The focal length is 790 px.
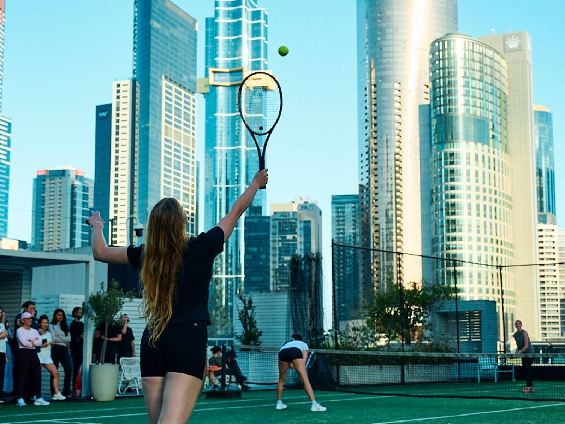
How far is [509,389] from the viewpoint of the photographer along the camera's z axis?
2015 centimetres

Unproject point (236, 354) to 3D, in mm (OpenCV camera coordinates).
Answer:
(-1313, 4052, 22452)

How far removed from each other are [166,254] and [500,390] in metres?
17.2

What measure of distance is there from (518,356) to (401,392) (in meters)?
3.90

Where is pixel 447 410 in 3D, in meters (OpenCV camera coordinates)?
(2.71, 3.24, 12.86)

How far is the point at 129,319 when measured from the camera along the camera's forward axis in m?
19.6

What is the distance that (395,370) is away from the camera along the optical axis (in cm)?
2320

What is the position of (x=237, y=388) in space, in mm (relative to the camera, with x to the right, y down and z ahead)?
(-1119, 4361, 19434)

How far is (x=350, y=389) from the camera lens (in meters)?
19.6

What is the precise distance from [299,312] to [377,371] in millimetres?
2787

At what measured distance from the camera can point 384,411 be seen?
12.7 metres

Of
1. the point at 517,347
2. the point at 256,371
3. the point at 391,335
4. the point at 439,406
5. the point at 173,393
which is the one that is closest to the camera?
the point at 173,393

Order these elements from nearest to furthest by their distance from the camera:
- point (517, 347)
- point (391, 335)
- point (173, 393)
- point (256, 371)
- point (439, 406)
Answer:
1. point (173, 393)
2. point (439, 406)
3. point (517, 347)
4. point (256, 371)
5. point (391, 335)

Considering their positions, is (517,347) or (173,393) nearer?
(173,393)

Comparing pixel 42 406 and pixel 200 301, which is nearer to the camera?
pixel 200 301

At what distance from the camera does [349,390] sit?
18001 millimetres

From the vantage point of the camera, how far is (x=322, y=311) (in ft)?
76.0

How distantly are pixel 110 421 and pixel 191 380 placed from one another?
25.4 feet

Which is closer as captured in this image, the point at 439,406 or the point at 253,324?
the point at 439,406

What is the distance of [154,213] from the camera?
13.2 ft

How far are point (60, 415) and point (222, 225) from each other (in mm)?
9058

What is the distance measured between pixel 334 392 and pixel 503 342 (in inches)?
580

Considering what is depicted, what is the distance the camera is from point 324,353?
20.6 meters
